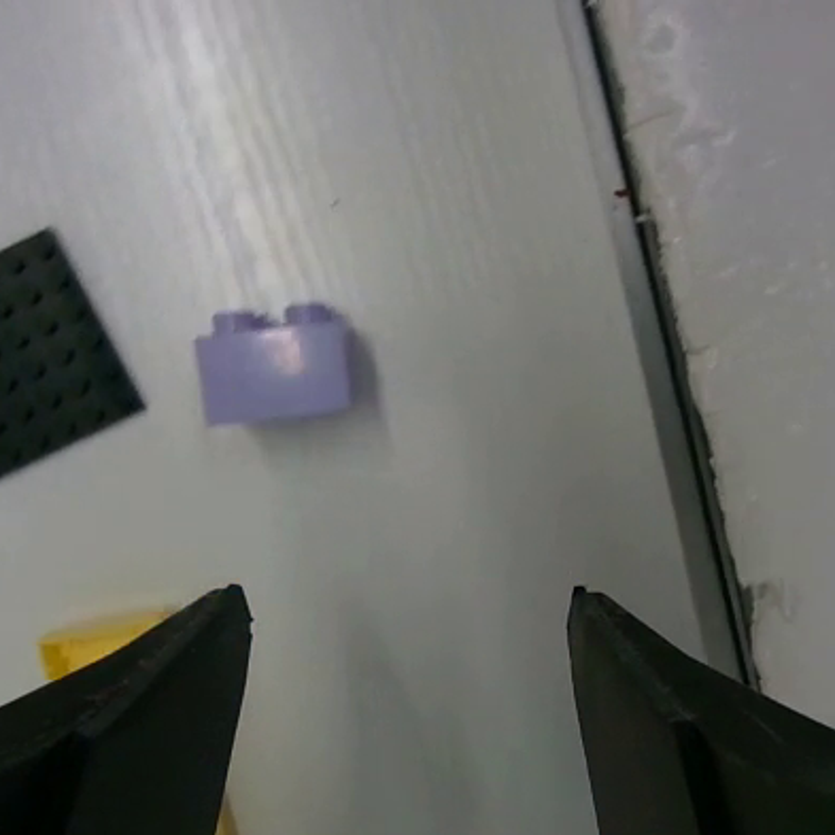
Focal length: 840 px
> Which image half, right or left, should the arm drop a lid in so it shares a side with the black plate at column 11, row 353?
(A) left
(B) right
(A) left
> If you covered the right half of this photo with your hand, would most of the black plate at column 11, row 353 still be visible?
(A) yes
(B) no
(A) yes
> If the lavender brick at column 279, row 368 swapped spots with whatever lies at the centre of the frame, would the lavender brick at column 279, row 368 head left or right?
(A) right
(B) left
(A) right
